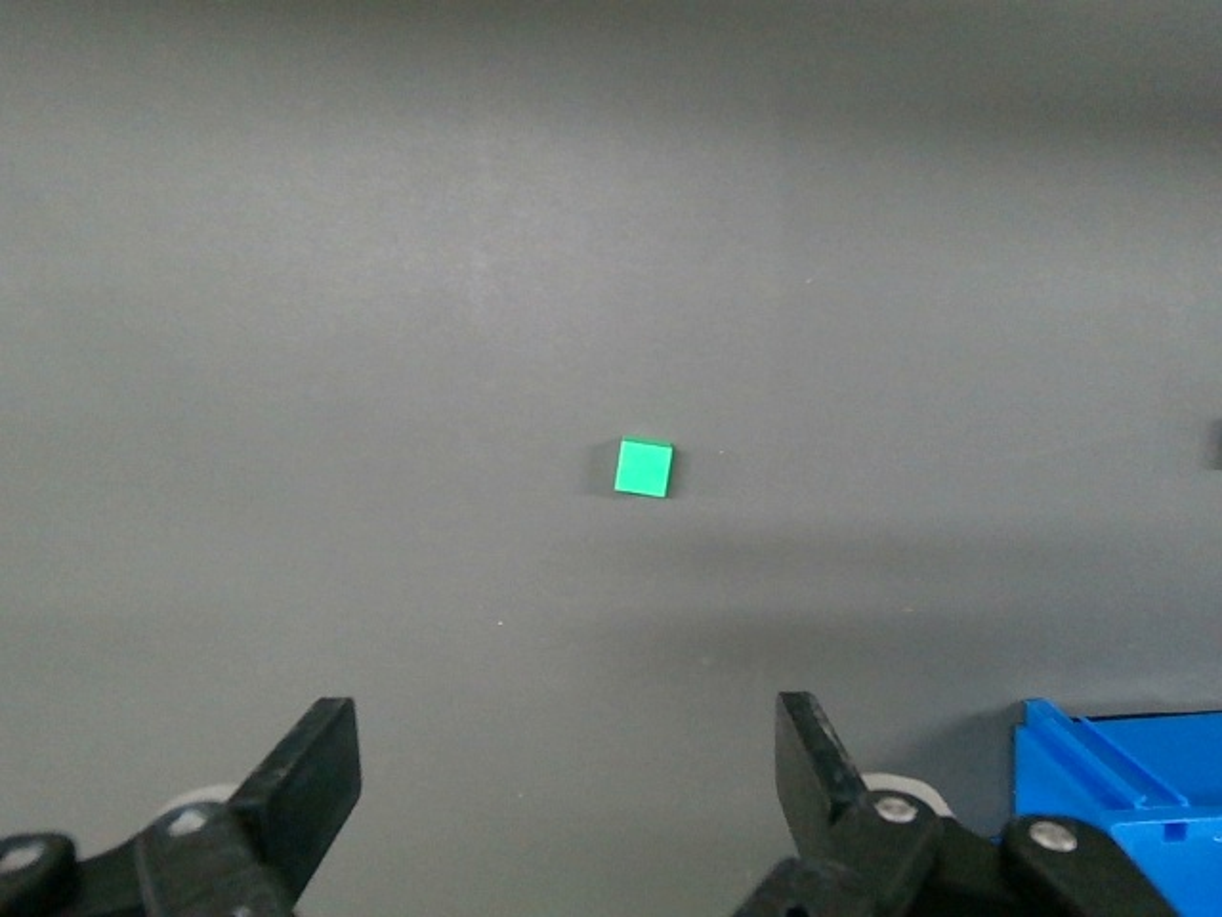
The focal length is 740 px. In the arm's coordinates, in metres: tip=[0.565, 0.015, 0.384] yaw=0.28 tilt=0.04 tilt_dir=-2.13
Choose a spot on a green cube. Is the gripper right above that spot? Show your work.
Green cube: pixel (644, 469)
Going straight down, the gripper lands at: (618, 494)
Gap right in the image: about 0.020 m
Gap up in the image: about 0.018 m
Image right, in the arm's axes = (cos(yaw), sin(yaw)) = (cos(0.28), sin(0.28)) = (0.961, 0.276)
Image up, in the arm's axes = (-sin(yaw), cos(yaw)) = (-0.276, 0.961)
Move = gap right * image right + gap up * image up = 0.020 * (0.961, 0.276) + 0.018 * (-0.276, 0.961) = (0.014, 0.023) m
Target = tip + move = (0.565, 0.015) + (0.014, 0.023) = (0.579, 0.038) m
Length of the move = sqrt(0.014^2 + 0.023^2) = 0.027 m
Lined up (within 0.02 m)? 0.027 >= 0.02, so no
